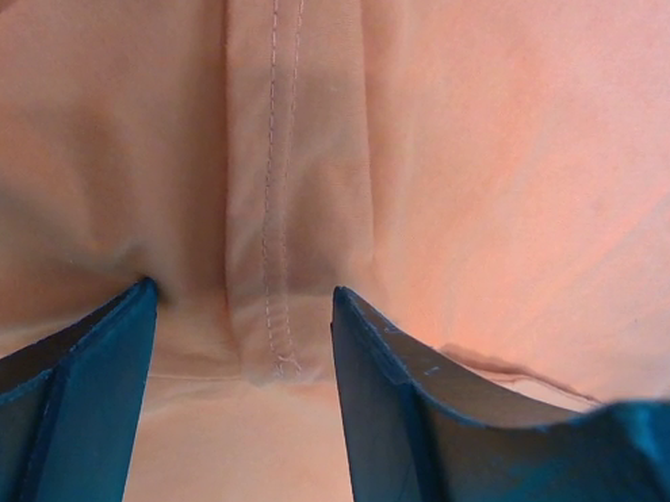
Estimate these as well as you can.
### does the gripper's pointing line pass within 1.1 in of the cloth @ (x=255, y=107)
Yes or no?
No.

